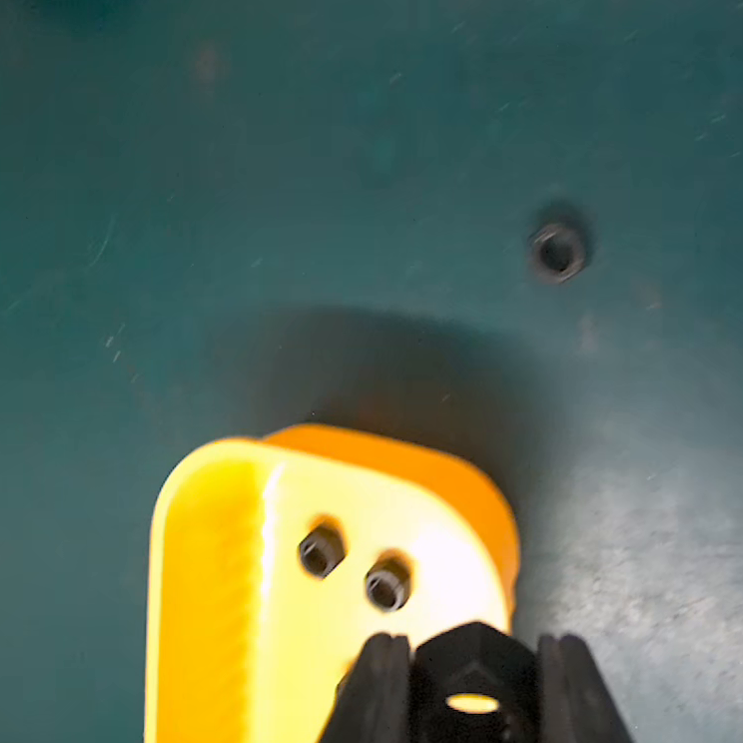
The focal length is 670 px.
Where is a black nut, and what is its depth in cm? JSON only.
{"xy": [474, 736], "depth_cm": 8.1}
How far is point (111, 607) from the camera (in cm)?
40.0
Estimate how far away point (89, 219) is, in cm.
37.9
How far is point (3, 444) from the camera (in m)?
0.42
